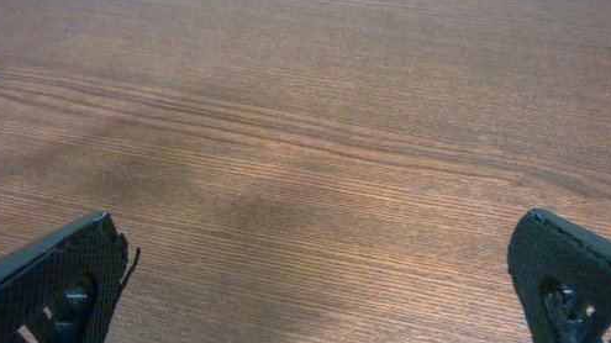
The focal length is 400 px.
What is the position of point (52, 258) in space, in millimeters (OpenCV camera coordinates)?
(-48, 17, 77)

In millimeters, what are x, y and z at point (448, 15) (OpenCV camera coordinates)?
(132, -143, 361)

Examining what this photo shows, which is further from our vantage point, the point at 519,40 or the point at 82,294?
the point at 519,40

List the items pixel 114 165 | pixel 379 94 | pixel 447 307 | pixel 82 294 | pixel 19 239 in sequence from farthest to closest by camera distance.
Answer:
1. pixel 379 94
2. pixel 114 165
3. pixel 19 239
4. pixel 447 307
5. pixel 82 294

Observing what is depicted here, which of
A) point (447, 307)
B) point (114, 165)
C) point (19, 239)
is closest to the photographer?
point (447, 307)

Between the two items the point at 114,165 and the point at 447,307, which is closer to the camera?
the point at 447,307

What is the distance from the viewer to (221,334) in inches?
8.28

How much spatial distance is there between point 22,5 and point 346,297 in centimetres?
39.5

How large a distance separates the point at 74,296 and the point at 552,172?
11.03 inches

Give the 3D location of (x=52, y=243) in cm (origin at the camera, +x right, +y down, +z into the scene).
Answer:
(-4.9, 1.4, 7.9)

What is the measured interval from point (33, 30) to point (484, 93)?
38.6 centimetres

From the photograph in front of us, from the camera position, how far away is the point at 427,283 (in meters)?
0.22

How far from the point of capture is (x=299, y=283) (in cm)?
22.5

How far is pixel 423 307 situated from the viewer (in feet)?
0.71

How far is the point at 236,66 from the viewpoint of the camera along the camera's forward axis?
0.33m

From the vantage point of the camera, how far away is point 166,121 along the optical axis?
293 millimetres

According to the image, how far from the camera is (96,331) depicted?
9.2cm

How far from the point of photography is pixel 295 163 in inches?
10.65

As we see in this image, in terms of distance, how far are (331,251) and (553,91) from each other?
0.724 ft

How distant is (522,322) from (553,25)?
0.909 ft

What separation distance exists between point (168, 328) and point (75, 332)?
0.447 ft

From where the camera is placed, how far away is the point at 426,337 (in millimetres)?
208
